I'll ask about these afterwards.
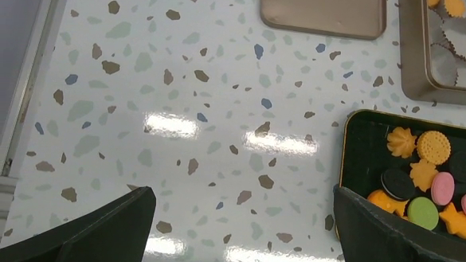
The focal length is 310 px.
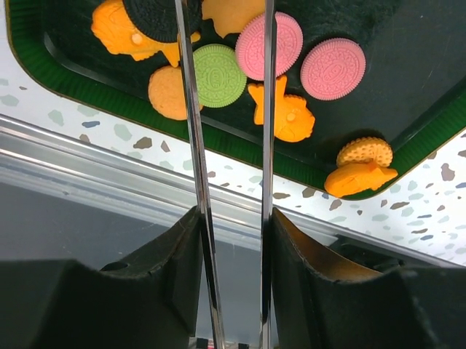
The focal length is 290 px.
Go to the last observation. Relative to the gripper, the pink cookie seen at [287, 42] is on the right.
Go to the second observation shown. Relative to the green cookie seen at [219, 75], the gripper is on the right.
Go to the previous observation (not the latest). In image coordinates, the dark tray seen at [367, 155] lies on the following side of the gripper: right.
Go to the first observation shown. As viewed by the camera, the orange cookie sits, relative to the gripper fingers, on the right.
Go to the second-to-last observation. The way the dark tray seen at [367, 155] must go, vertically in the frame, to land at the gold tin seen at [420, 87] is up.
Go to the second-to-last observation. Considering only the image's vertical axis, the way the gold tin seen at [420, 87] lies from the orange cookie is up.
